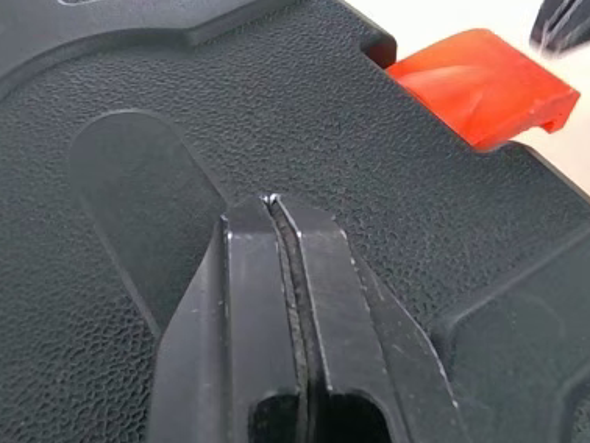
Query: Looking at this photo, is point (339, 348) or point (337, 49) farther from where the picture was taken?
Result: Point (337, 49), I'd say.
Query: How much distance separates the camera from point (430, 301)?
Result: It's roughly 10.7 cm from the lens.
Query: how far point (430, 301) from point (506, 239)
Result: Close to 2.0 cm.
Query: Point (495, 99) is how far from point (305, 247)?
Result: That's roughly 7.4 cm.
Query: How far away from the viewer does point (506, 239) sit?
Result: About 11.5 cm.
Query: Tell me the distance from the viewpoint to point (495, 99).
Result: Its depth is about 13.2 cm.
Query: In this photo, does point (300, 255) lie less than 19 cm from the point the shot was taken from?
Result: Yes.
